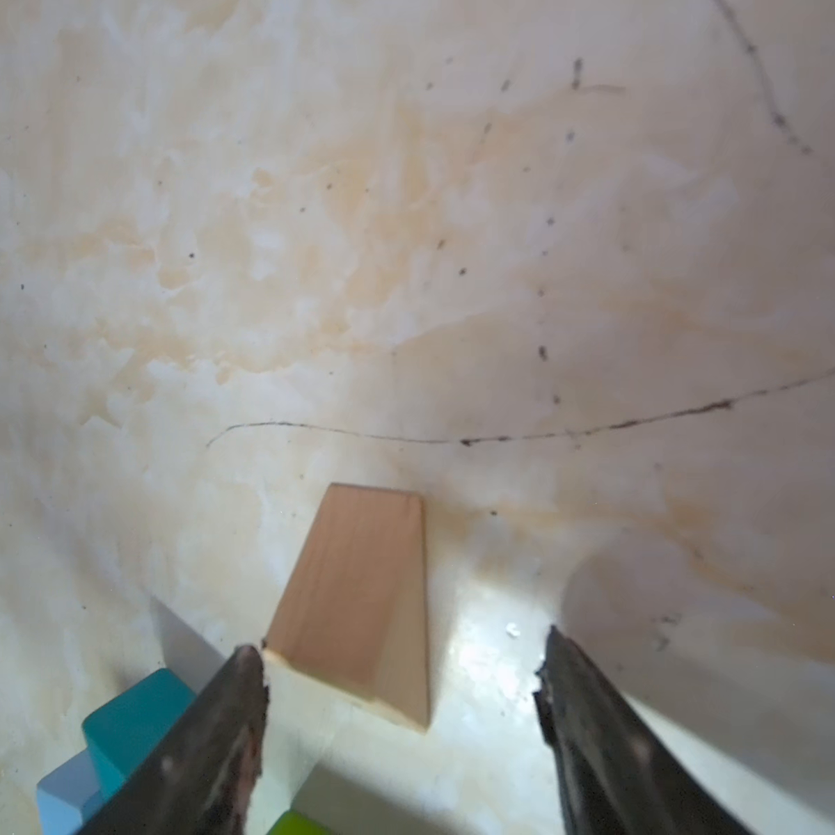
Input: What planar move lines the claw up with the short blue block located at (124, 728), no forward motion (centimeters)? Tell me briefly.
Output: About 8.8 centimeters left and 6.2 centimeters down.
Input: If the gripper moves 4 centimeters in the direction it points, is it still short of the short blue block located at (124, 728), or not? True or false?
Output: False.
